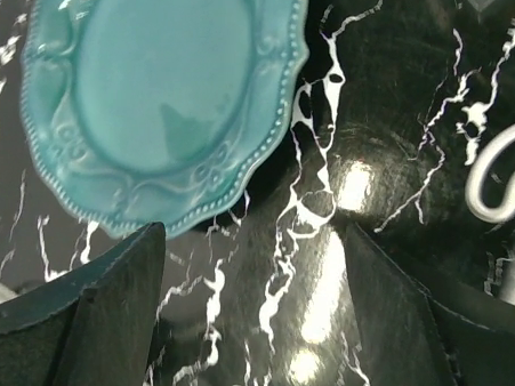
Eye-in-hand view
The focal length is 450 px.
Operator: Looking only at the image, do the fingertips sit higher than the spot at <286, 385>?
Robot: yes
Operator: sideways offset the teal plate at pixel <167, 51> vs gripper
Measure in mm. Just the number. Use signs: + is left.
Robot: 51
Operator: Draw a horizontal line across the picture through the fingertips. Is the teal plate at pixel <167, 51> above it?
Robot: yes
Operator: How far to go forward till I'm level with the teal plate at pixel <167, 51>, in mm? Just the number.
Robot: 143
